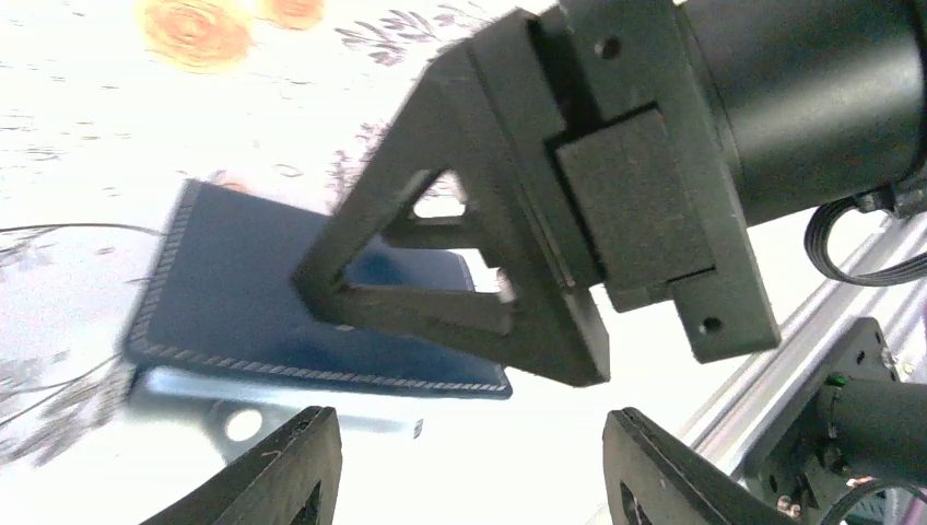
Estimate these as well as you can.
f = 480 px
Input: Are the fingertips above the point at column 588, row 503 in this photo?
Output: yes
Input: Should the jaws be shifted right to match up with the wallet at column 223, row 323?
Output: no
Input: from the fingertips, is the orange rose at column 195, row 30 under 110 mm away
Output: no
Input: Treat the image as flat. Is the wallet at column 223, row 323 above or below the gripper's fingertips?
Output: above
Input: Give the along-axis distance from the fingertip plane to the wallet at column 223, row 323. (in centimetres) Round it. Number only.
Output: 3
